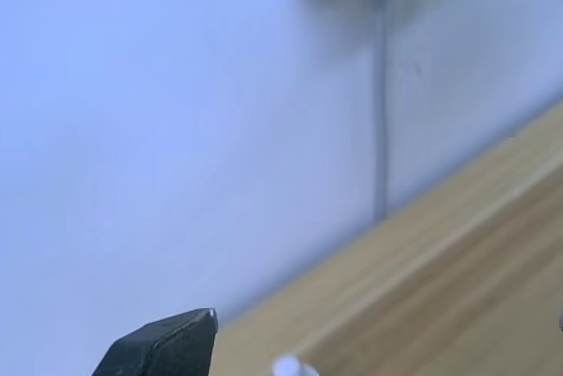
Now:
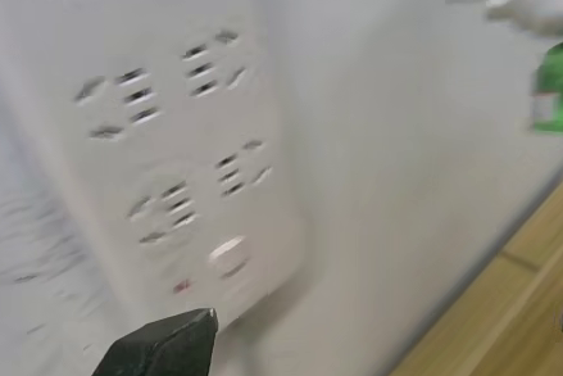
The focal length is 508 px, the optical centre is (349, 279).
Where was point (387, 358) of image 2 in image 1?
[500, 126]
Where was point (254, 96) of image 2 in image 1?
out of view
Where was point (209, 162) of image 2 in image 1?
out of view
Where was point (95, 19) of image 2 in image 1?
out of view
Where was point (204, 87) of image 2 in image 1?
out of view
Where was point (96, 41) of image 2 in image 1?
out of view
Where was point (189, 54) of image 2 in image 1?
out of view
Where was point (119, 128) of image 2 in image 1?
out of view
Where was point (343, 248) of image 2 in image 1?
out of view
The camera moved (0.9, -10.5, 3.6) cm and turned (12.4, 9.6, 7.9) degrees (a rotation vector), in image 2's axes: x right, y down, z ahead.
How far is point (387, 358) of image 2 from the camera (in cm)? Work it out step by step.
Match in image 1: (500, 126)
Lens distortion: small
With the camera's turn undone = (500, 126) rotated by (-12.4, -9.6, -7.9) degrees = (393, 231)
Shift in y = 231 - 358 = -127 px
Pixels from centre = 231 - 279 = -48 px
Depth = (focal length * move down - pixels from centre * move ahead) / shift = (508 * (-10.5) - (-48) * 3.6) / (-127) = (-5334 - (-172.8)) / (-127) = -5161.2 / (-127) = 40.6 cm
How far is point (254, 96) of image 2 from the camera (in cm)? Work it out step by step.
Match in image 1: out of view, so can't triangulate
Depth ≈ 18.4 cm
